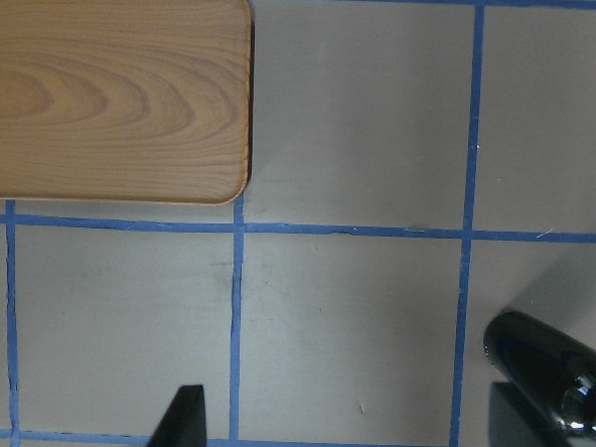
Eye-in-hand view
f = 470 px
Input: What depth does the camera see the tray at (x=113, y=91) at?
Output: 48.8 centimeters
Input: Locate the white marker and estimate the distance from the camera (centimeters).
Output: I can't see the white marker here.
Input: Looking at this photo, what's the depth of the point at (x=361, y=233)?
Output: 49.3 centimeters
